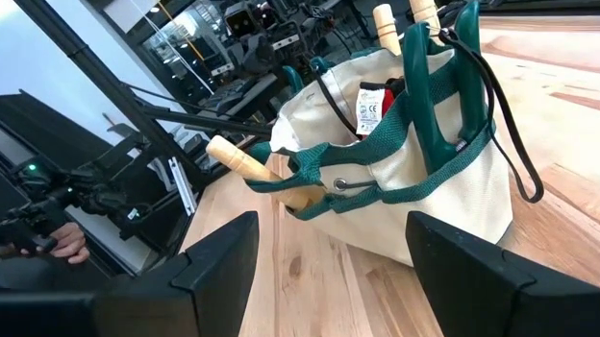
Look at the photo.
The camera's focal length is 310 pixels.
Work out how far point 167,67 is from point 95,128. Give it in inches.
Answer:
36.1in
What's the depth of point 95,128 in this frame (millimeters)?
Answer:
3042mm
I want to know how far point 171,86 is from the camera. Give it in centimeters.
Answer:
326.5cm
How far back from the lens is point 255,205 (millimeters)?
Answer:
543mm
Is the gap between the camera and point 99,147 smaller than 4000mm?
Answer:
Yes
